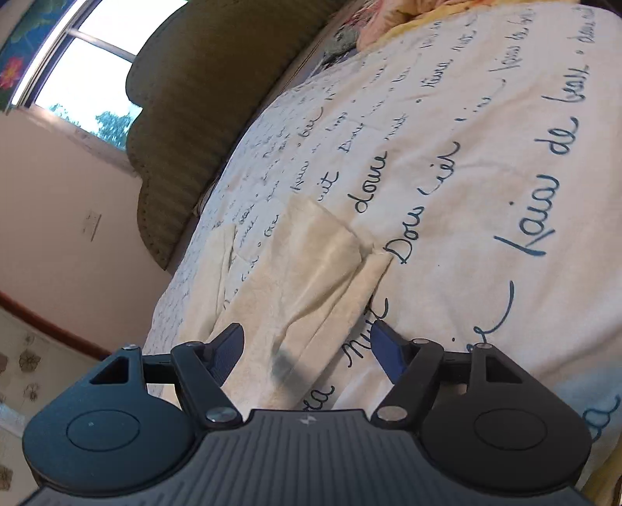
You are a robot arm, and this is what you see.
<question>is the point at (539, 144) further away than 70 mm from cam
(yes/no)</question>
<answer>yes</answer>
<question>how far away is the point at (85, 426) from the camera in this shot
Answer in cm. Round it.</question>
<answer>about 4 cm</answer>
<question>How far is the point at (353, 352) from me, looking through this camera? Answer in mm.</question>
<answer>about 138 mm</answer>
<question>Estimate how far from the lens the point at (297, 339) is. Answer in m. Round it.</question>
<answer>about 0.16 m</answer>
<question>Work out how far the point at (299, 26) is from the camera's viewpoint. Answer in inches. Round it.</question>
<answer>about 53 in</answer>
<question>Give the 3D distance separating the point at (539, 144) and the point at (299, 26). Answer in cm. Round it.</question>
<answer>about 188 cm</answer>
